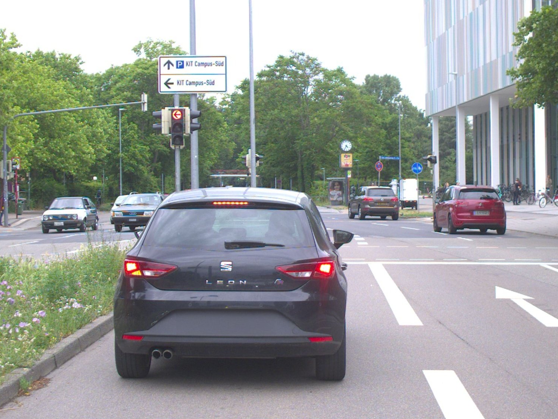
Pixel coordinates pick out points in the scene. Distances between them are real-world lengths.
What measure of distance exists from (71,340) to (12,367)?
6.80 feet

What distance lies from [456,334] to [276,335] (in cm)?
456

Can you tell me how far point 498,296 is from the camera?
16.8 meters

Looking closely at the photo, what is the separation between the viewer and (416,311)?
1493cm

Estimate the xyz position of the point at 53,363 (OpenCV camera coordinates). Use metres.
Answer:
(-1.71, 1.15, 9.66)

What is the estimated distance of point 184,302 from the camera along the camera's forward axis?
28.6 ft

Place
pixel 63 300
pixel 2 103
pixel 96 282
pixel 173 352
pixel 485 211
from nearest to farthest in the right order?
pixel 173 352 < pixel 63 300 < pixel 96 282 < pixel 485 211 < pixel 2 103

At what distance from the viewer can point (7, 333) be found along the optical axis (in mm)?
10286

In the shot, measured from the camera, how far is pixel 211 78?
32.3 m

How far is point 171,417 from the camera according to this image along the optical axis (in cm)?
834

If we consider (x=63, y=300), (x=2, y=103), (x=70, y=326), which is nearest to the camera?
(x=70, y=326)

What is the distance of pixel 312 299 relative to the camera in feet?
28.2

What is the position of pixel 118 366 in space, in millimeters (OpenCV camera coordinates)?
(-1131, 1103, 9010)

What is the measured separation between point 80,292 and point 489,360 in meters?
4.39

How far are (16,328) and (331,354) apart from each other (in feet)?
10.1

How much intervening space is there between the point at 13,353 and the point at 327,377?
2408 millimetres

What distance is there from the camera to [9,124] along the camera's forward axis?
65327mm

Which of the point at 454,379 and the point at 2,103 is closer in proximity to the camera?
the point at 454,379

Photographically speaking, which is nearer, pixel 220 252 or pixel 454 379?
pixel 220 252

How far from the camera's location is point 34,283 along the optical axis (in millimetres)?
14854

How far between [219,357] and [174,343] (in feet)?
1.06

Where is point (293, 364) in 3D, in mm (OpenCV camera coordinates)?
(98, 1039, 8597)

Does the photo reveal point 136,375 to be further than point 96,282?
No
